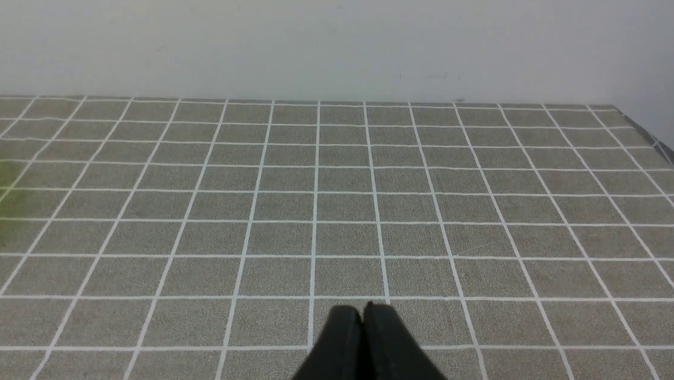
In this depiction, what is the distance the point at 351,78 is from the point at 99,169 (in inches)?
10.30

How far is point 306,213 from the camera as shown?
1.385 feet

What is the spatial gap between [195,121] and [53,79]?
6.33 inches

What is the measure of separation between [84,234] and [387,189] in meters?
0.233

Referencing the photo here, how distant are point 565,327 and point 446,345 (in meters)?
0.079

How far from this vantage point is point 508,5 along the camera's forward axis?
1.746 feet

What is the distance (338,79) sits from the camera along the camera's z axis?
57.6 cm

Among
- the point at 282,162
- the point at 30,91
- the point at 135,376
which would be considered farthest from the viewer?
the point at 30,91

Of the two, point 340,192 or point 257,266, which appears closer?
point 257,266

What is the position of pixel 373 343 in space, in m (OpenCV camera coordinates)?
(0.006, 0.027, 0.095)

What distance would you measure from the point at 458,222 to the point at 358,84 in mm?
223

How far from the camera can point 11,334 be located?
316 millimetres

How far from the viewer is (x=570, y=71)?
0.578 metres

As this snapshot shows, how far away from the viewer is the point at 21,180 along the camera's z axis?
17.56 inches

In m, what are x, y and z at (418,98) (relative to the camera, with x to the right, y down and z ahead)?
(0.088, -0.099, 0.592)

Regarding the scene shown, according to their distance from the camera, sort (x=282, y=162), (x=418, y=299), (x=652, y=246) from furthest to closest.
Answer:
(x=282, y=162), (x=652, y=246), (x=418, y=299)

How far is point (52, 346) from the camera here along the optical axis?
310mm

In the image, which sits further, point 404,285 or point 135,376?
point 404,285

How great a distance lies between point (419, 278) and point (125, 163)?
0.272 metres

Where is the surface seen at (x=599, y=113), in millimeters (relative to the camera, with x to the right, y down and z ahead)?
(279, -81, 581)

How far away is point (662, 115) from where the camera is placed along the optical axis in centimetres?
61.2

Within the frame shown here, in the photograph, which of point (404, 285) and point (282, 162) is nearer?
point (404, 285)

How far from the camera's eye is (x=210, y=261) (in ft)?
1.219
